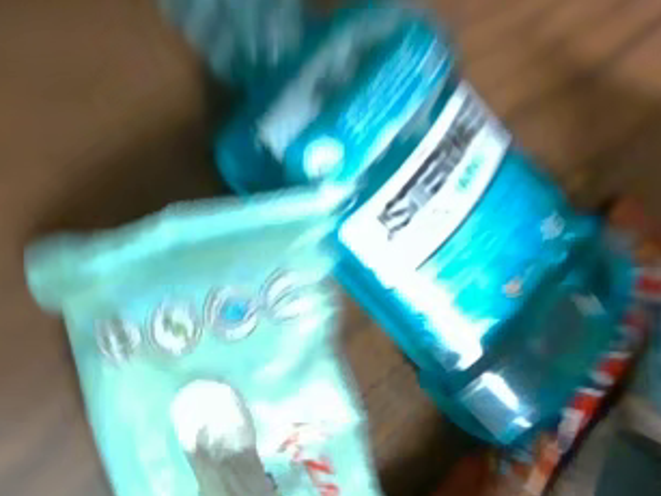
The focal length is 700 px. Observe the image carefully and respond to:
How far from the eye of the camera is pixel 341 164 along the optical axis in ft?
0.633

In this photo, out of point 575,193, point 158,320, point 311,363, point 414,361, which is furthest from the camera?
point 575,193

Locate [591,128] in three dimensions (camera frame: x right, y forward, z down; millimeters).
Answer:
(94, 275, -44)

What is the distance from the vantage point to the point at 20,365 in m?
0.187

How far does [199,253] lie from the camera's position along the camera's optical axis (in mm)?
192

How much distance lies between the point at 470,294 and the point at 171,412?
9.3cm

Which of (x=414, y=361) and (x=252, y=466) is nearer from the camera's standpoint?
(x=252, y=466)

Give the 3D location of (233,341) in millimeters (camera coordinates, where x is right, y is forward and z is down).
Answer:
(-27, 192, 26)

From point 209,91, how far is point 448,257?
0.086 metres

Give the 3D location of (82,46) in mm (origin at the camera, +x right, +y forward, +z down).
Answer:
(-70, 191, -57)

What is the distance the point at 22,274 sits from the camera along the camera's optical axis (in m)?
0.186

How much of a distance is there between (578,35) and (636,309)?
0.103 metres

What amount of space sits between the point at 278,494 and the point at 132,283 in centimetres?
7.2

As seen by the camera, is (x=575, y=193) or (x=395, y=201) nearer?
(x=395, y=201)

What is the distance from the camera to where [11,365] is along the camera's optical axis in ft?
0.609

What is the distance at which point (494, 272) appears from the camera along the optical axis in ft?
0.706

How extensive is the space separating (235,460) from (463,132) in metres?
0.112

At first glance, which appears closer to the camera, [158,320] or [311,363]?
[158,320]

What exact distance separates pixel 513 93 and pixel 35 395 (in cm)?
19.0

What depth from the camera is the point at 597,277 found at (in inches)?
9.24

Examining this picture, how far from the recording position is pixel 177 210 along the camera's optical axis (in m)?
0.204

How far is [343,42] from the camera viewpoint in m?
0.197

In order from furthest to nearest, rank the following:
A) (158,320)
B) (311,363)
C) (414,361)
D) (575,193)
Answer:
(575,193) > (414,361) > (311,363) > (158,320)
